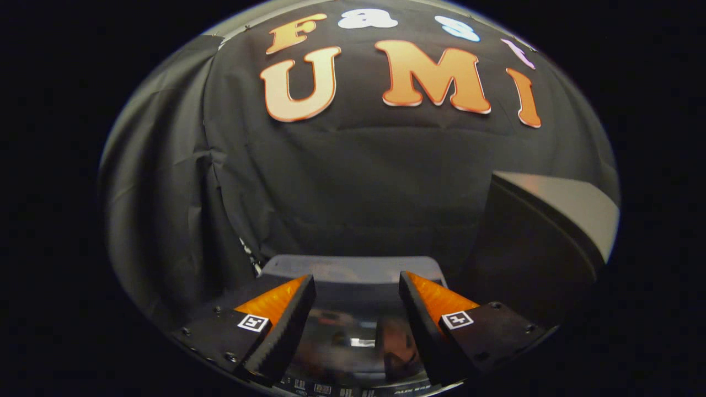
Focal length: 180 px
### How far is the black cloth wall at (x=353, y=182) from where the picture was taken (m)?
approx. 0.60 metres

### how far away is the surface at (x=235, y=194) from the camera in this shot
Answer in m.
approx. 0.61 metres

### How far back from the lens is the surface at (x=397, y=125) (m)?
approx. 0.49 metres

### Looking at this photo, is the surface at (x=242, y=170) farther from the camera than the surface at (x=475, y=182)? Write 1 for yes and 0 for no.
1

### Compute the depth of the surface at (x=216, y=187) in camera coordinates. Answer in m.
approx. 0.54 metres

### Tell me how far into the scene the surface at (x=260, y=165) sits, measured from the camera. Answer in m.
approx. 0.63 metres

